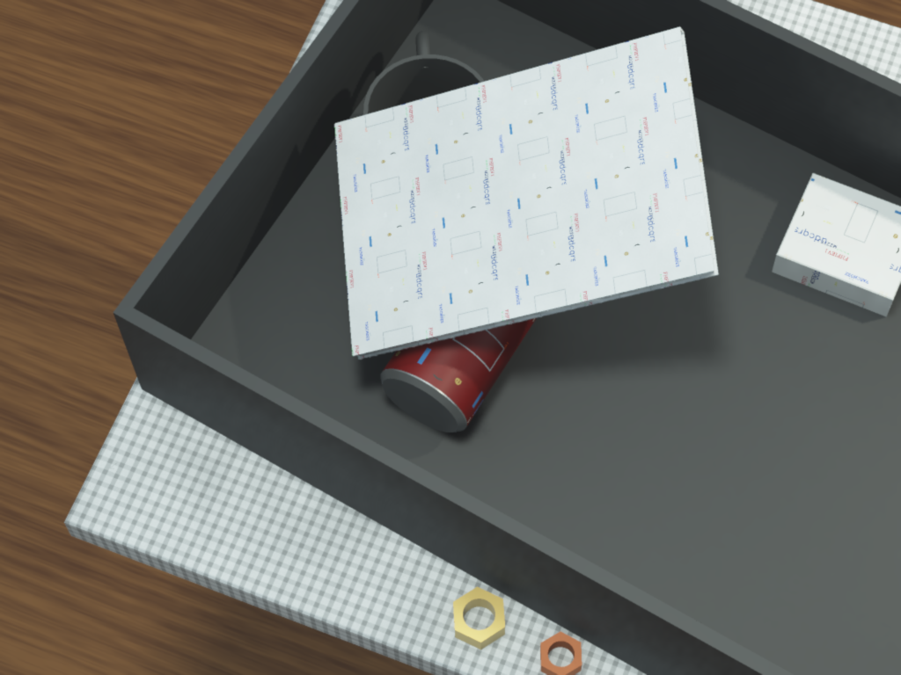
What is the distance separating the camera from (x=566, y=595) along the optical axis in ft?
4.263

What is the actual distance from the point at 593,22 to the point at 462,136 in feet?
0.617

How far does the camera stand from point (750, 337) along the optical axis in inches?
56.69

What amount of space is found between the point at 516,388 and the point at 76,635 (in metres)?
0.875

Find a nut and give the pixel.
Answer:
(481, 601)

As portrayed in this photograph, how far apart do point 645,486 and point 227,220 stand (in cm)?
32.7

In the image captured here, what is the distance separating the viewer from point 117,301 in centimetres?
230.4

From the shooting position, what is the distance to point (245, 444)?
1408mm

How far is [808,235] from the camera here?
56.74 inches

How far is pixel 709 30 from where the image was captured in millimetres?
1440

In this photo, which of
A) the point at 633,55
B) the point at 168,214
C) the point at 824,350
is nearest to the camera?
the point at 633,55

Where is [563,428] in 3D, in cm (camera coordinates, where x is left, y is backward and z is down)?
(-7.5, -141.4, 6.1)

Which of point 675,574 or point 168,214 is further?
point 168,214

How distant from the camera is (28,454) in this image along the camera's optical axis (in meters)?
2.229

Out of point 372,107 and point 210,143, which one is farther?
point 210,143

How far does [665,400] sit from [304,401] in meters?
0.242

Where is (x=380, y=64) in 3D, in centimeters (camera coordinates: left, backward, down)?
(5.0, -152.3, -19.6)

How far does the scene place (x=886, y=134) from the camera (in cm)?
142.8
